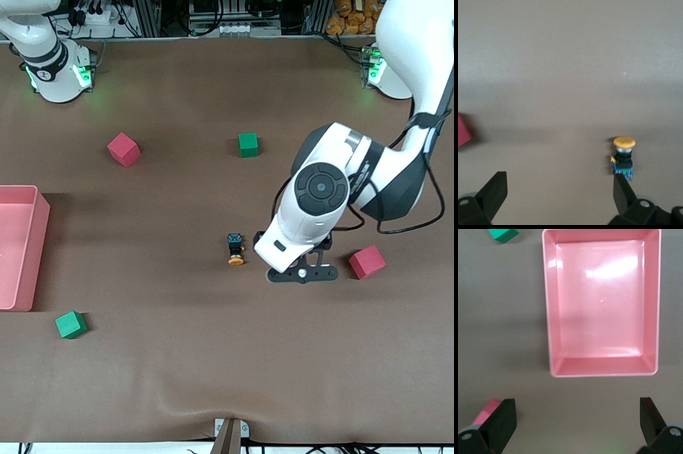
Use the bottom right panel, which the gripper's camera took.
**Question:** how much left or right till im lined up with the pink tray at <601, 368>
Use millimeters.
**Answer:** right by 38 mm

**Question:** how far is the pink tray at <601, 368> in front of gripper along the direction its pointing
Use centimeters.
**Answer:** about 34.0 cm

